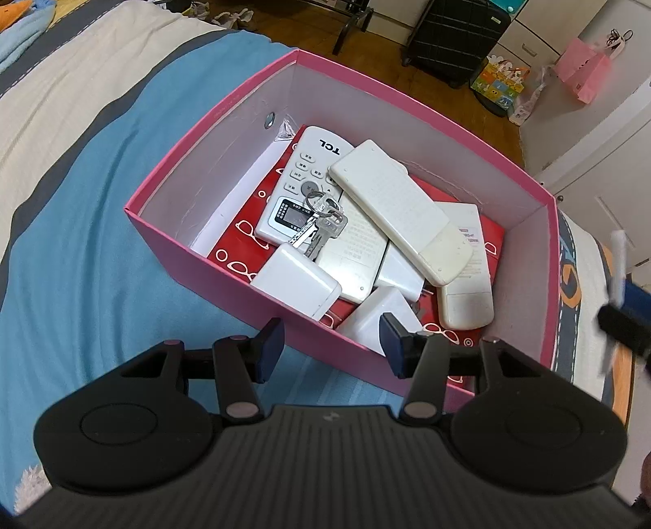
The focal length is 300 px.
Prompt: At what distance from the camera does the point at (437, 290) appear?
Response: 0.259 m.

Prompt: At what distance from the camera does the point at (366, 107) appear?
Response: 0.256 m.

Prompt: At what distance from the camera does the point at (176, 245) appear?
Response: 0.144 m.

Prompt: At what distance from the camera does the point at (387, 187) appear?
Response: 0.259 m.

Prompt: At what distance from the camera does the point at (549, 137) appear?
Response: 1.059 m.

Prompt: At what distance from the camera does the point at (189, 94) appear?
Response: 0.317 m.

